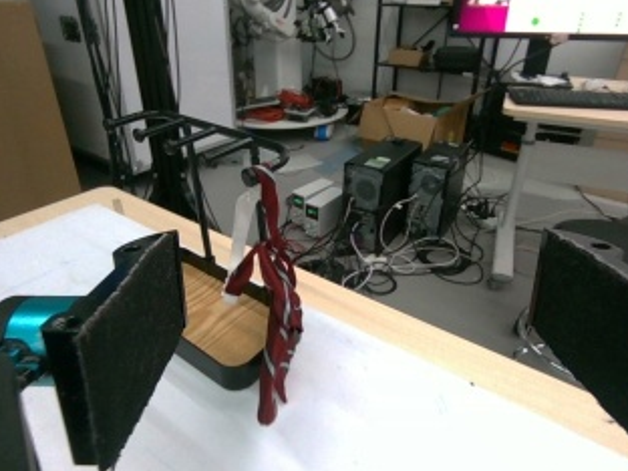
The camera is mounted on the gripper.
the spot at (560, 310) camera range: 9 centimeters
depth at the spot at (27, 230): 60 centimeters
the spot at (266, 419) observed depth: 30 centimeters
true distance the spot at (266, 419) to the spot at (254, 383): 8 centimeters
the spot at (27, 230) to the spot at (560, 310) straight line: 68 centimeters
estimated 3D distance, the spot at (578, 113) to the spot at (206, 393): 124 centimeters
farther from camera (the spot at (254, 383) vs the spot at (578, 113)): the spot at (578, 113)
